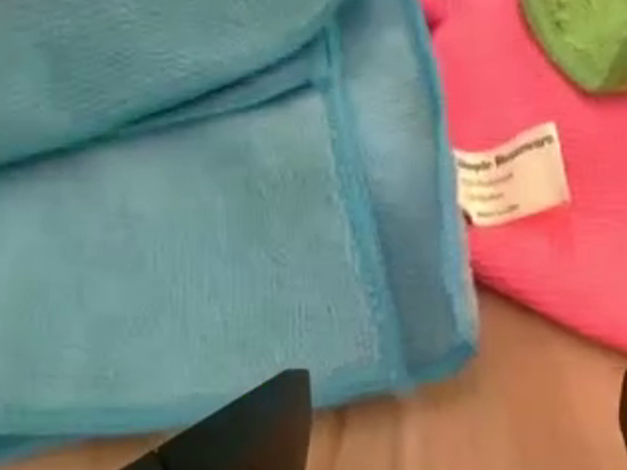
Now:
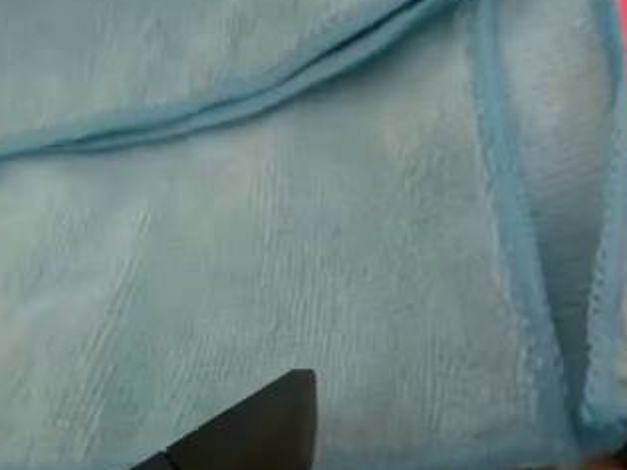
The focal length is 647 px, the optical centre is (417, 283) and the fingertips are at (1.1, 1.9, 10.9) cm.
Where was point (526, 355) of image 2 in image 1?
[370, 312]
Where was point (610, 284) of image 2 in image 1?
[445, 259]
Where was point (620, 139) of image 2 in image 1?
[444, 158]
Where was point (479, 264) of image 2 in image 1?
[334, 248]
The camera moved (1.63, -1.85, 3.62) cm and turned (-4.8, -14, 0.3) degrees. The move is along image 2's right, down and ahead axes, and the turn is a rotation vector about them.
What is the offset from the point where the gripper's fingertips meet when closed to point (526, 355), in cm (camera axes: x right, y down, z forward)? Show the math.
Match in image 1: (370, 312)
Lens distortion: small
Corrected for the turn = (370, 312) rotated by (4.8, 14, -0.3) degrees = (529, 257)
Parallax in y = 257 - 355 = -98 px
Pixels from centre = 257 - 283 = -26 px
Depth = (focal length * move down - pixels from centre * move ahead) / parallax = (647 * (-1.85) - (-26) * 3.62) / (-98) = (-1196.95 - (-94.12)) / (-98) = -1102.83 / (-98) = 11.3 cm
Right of the camera = (x - centre x) * depth / focal length = (526 - 417) * 11.3 / 647 = 1.9 cm
Down from the camera = (y - centre y) * depth / focal length = (355 - 283) * 11.3 / 647 = 1.3 cm
Offset = (right, down, depth) - fingertips = (1.9, 1.3, 11.3) - (1.1, 1.9, 10.9) = (0.8, -0.6, 0.4) cm
Between the fingers? maybe
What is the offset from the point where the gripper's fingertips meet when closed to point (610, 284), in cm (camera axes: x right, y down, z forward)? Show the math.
Match in image 1: (445, 259)
Lens distortion: small
Corrected for the turn = (445, 259) rotated by (4.8, 14, -0.3) degrees = (609, 201)
Parallax in y = 201 - 284 = -83 px
Pixels from centre = 201 - 283 = -82 px
Depth = (focal length * move down - pixels from centre * move ahead) / parallax = (647 * (-1.85) - (-82) * 3.62) / (-83) = (-1196.95 - (-296.84)) / (-83) = -900.11 / (-83) = 10.8 cm
Right of the camera = (x - centre x) * depth / focal length = (610 - 417) * 10.8 / 647 = 3.2 cm
Down from the camera = (y - centre y) * depth / focal length = (284 - 283) * 10.8 / 647 = 0.0 cm
Offset = (right, down, depth) - fingertips = (3.2, 0.0, 10.8) - (1.1, 1.9, 10.9) = (2.1, -1.9, -0.1) cm
Between the fingers? maybe
